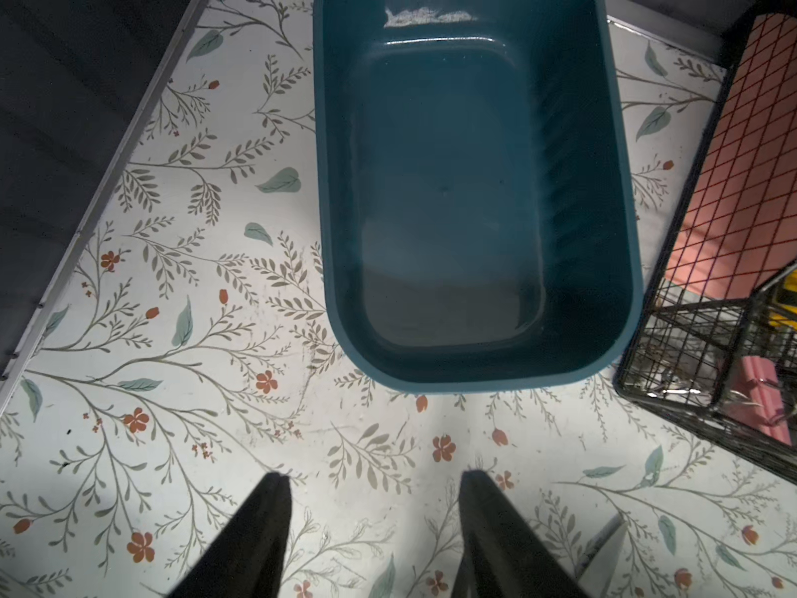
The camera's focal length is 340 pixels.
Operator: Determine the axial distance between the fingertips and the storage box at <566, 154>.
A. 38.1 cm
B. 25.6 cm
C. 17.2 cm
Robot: C. 17.2 cm
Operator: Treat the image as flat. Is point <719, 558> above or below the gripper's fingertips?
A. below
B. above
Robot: A. below
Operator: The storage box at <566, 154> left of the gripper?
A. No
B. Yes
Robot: A. No
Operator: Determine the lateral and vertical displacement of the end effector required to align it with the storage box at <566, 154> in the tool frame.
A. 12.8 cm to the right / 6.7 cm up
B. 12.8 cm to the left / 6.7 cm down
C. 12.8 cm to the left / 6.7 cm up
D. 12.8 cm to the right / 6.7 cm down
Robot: A. 12.8 cm to the right / 6.7 cm up
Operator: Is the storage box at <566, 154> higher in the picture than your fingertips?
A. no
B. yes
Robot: B. yes
